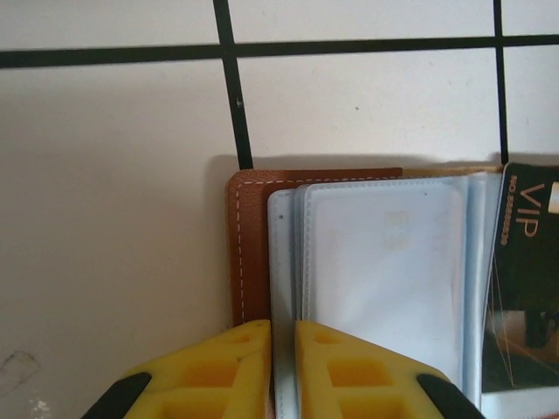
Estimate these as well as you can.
Which direction and how far sideways to align the fingertips with the brown cover @ (250, 244)? In centimetres, please. Roughly is fine.
=> 1 cm to the left.
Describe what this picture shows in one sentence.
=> Two yellow gripper fingers are positioned over an open brown card holder with clear plastic sleeves, lying on a white tiled surface.
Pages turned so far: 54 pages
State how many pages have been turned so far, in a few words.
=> 54 pages
How much does the wrist need to advance for the fingertips to be even with the brown cover @ (250, 244)? In centimetres, please. Roughly is fine.
=> 1 cm.
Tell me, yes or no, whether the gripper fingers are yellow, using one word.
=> Yes
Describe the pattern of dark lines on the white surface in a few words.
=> a grid of tile joints
